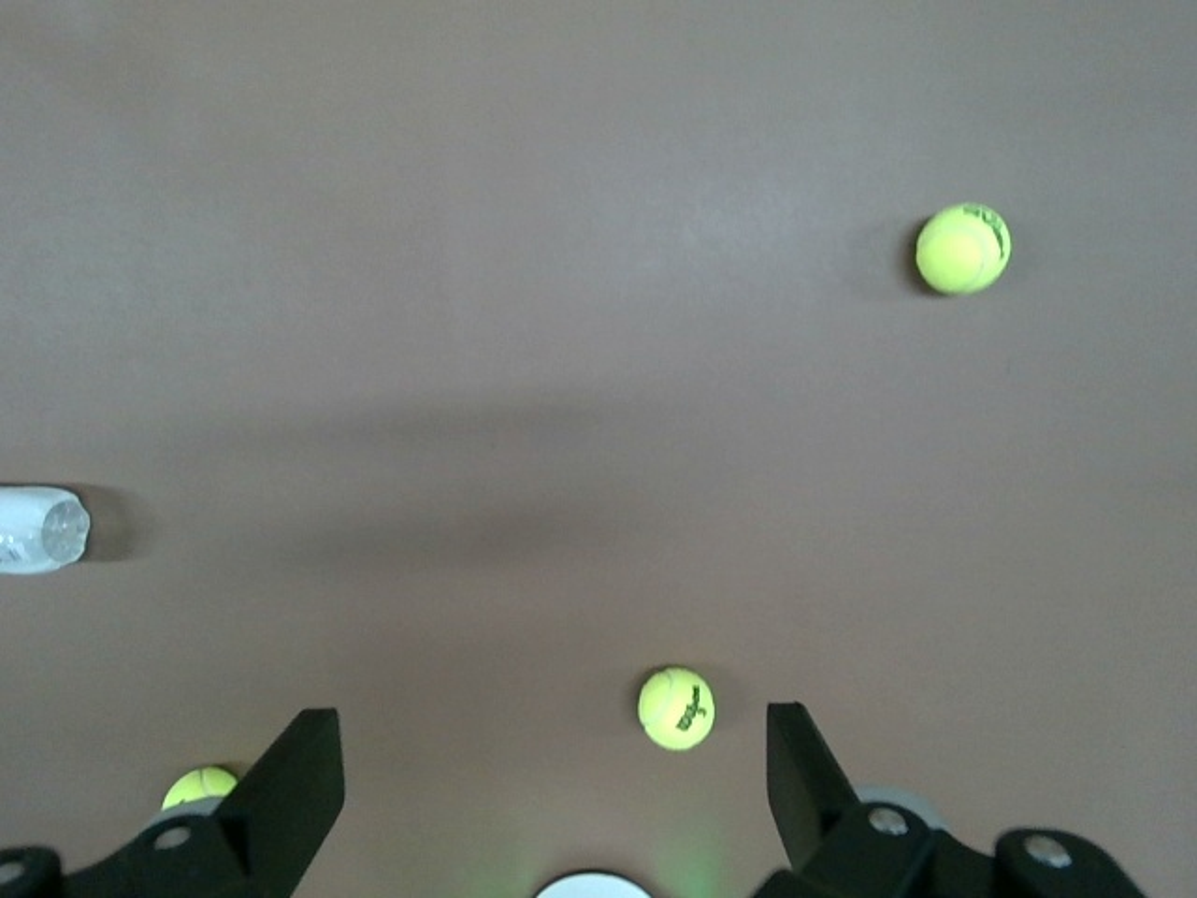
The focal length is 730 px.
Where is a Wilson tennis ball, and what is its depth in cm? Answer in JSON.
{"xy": [962, 253], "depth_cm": 54.8}
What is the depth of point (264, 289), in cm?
61.6
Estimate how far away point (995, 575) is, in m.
0.655
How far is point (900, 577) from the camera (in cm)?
65.7
